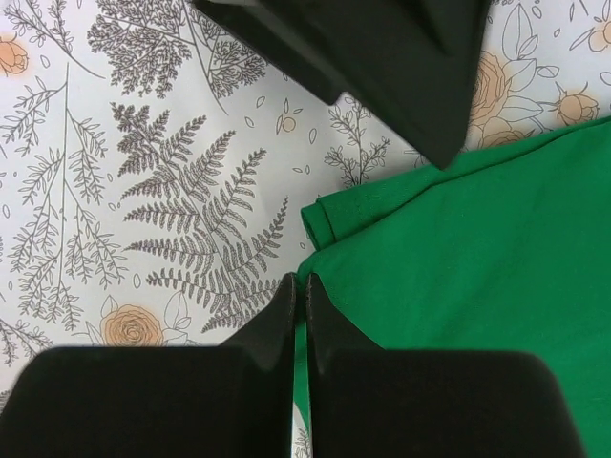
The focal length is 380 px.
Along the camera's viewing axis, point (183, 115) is 20cm out.
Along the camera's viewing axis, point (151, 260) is 22cm out.
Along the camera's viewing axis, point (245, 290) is 22cm out.
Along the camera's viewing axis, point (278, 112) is 20cm out.
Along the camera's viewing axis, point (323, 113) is 20cm out.
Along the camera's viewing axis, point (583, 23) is 18cm out.
